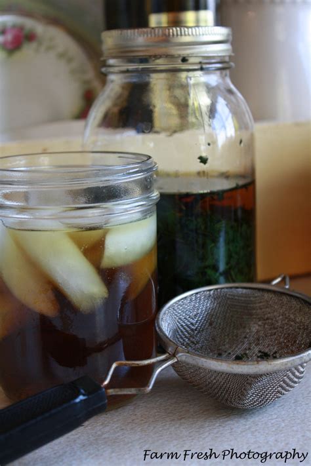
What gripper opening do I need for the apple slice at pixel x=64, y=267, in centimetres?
2.0 centimetres.
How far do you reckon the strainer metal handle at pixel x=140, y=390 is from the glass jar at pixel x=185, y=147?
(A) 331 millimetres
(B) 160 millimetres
B
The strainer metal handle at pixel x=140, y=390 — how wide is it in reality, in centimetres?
1.7 centimetres.
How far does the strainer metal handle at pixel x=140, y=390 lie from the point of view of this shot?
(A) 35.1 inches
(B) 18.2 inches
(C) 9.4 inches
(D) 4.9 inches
B
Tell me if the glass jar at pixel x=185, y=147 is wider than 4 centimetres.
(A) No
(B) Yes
B
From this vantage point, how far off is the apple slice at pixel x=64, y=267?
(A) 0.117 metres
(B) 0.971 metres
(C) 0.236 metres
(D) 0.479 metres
D
